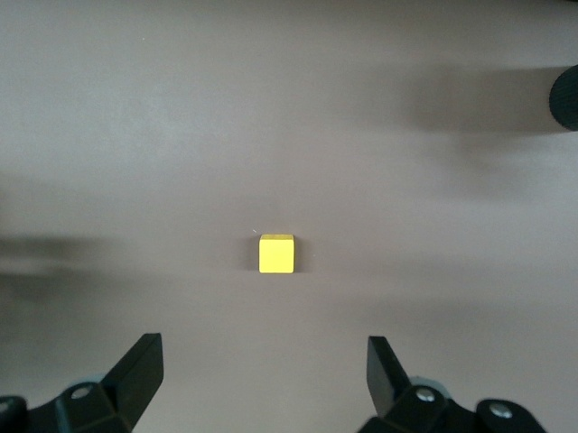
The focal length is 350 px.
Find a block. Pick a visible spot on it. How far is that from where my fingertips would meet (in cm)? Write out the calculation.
Where the fingertips would meet: at (268, 345), depth ≈ 16.4 cm
Block: at (276, 253), depth ≈ 50.7 cm
Forward = object depth − fingertip depth = 50.7 − 16.4 = 34.3 cm
Right of the fingertips ≈ -1.0 cm
Down from the fingertips ≈ -0.8 cm
Distance = √(forward² + right² + down²) = √(34.3² + (-1.0)² + (-0.8)²) = 34.3 cm
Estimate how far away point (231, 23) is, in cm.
51.6
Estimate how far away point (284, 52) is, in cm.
51.9
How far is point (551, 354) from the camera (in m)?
0.568
